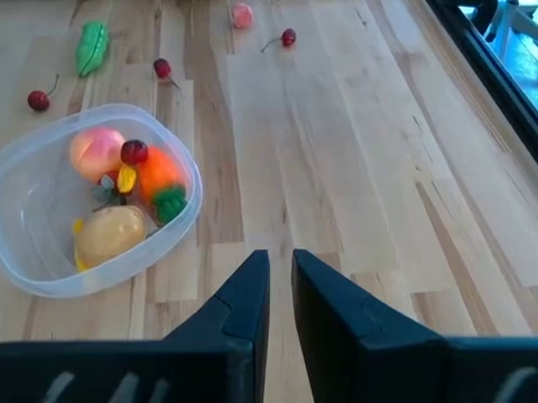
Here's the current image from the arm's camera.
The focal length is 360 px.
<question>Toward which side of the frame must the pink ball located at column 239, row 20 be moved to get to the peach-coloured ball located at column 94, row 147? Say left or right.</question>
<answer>left</answer>
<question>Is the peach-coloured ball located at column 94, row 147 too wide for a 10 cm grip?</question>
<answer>no</answer>
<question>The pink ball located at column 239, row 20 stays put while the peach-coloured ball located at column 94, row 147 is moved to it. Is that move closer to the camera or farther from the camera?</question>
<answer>farther</answer>
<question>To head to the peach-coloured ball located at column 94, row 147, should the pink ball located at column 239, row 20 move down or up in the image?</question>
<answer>down</answer>
